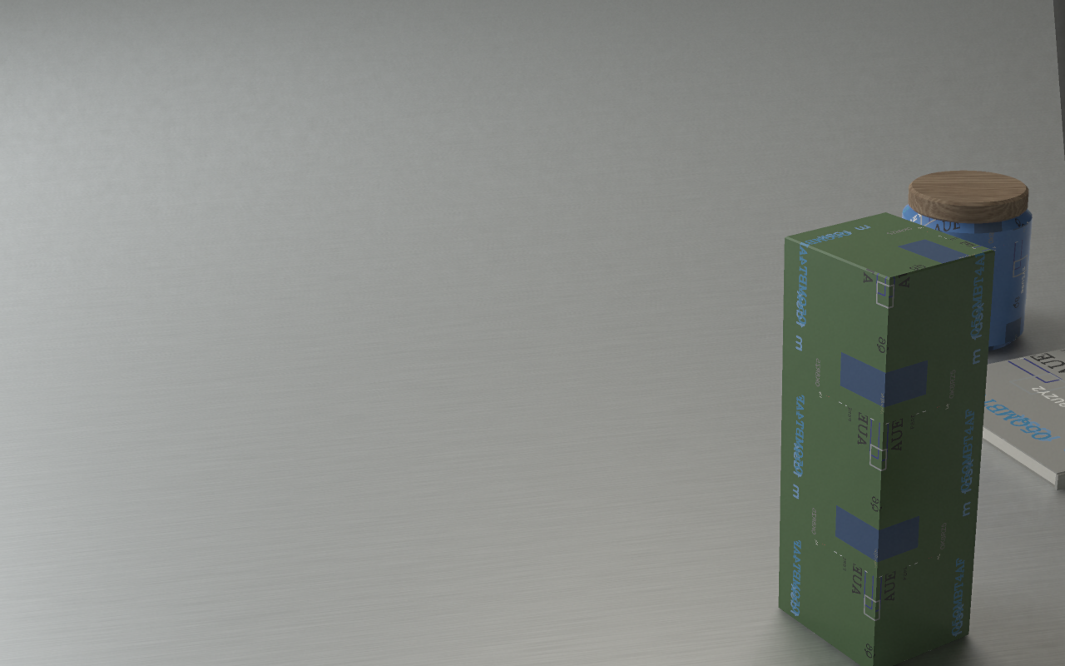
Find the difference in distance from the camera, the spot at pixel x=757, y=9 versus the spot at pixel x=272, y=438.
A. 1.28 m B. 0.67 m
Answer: A
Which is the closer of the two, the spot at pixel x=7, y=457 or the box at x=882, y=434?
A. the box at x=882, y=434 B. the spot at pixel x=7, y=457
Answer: A
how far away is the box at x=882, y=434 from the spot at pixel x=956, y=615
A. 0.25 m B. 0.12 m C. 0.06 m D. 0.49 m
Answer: B
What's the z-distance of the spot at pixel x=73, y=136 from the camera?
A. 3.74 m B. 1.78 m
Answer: B
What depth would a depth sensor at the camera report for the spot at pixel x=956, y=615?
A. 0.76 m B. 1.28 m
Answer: A
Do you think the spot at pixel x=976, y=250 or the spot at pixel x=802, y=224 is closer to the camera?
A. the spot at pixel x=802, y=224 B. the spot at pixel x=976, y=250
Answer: B
